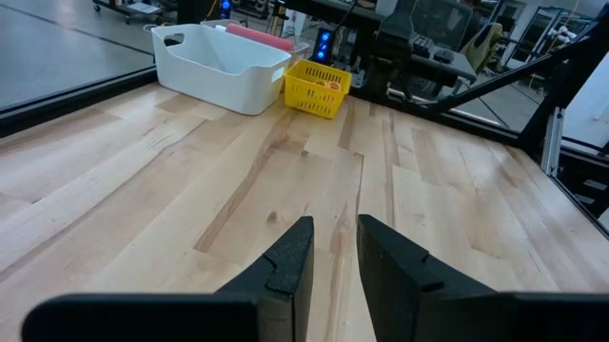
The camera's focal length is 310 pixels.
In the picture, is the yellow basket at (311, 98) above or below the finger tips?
In the picture, the yellow basket at (311, 98) is above the finger tips.
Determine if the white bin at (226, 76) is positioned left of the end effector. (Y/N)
Y
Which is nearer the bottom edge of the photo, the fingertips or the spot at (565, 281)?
The spot at (565, 281) is closer to the bottom edge than the fingertips.
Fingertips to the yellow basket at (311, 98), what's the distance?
44.7 cm in a straight line.
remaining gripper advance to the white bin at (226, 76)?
Something like 37.5 cm.
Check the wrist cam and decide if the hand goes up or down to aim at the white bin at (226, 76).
Up, as the camera sees it.
